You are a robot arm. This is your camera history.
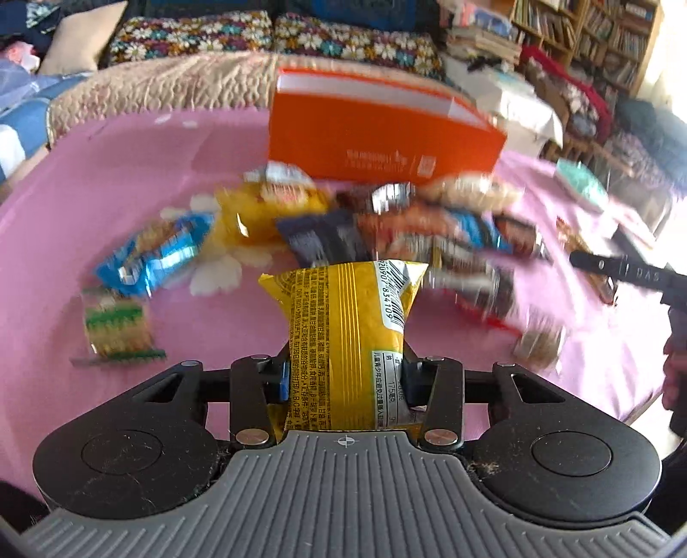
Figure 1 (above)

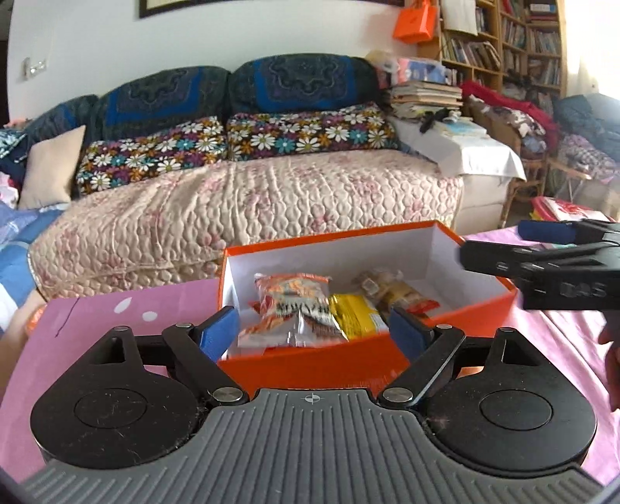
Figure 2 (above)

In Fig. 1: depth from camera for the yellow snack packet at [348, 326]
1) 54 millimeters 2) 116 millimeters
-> 2) 116 millimeters
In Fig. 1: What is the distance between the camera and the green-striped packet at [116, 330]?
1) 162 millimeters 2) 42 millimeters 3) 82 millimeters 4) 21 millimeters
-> 1) 162 millimeters
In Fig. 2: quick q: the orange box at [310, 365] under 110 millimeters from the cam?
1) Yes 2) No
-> 2) No
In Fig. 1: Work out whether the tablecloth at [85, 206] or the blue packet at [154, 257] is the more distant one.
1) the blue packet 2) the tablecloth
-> 2) the tablecloth
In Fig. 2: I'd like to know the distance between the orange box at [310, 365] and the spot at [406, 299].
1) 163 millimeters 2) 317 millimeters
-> 1) 163 millimeters
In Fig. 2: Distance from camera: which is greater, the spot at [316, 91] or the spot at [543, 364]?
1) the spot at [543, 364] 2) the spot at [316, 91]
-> 2) the spot at [316, 91]
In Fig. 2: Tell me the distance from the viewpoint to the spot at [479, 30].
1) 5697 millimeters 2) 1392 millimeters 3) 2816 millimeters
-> 2) 1392 millimeters
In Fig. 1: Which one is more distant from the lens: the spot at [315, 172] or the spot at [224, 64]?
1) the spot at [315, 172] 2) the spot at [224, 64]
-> 2) the spot at [224, 64]
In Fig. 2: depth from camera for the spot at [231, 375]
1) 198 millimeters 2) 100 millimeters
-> 1) 198 millimeters
